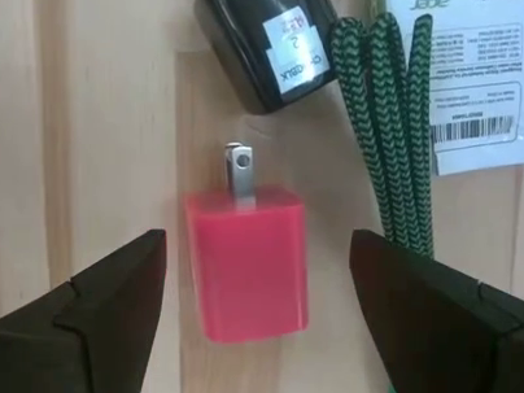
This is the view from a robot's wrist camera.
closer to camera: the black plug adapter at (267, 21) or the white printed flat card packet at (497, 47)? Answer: the black plug adapter
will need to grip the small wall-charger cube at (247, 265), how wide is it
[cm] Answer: 3 cm
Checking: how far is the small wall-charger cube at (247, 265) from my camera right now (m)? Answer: 0.12 m
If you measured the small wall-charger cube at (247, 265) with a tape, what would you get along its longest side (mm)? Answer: 57 mm
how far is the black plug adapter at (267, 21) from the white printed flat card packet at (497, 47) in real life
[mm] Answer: 82 mm
